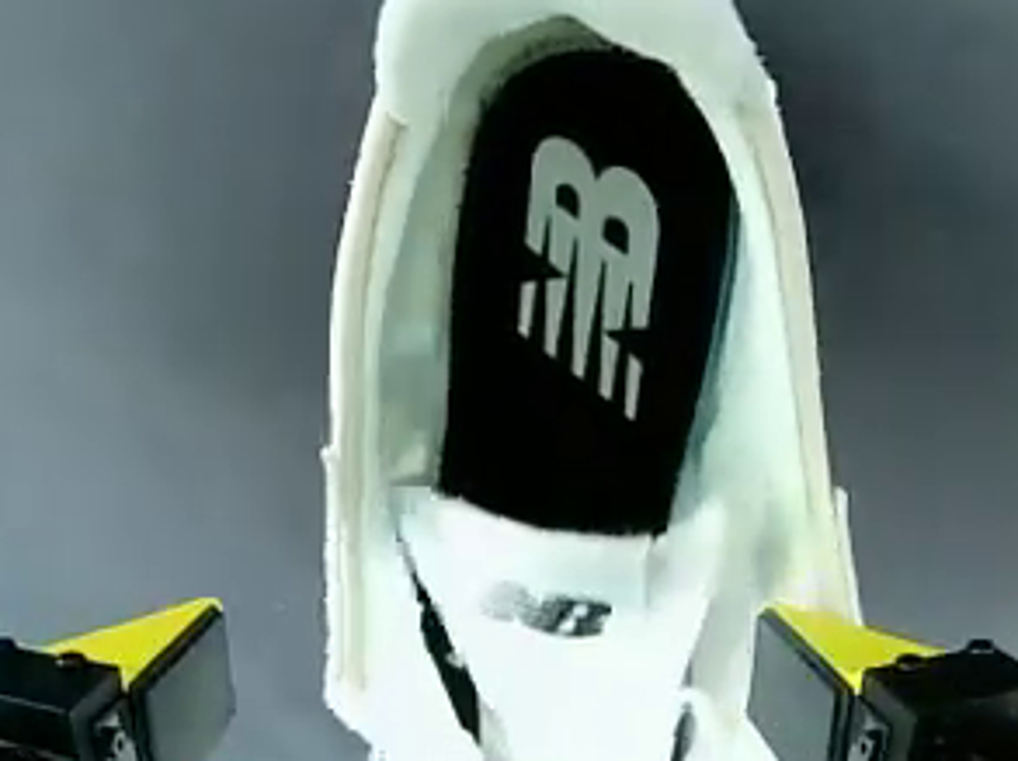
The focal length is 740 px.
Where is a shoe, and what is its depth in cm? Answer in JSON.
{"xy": [581, 474], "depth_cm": 16.8}
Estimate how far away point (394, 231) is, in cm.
12.4
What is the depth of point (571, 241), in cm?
15.6
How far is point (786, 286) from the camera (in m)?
0.117
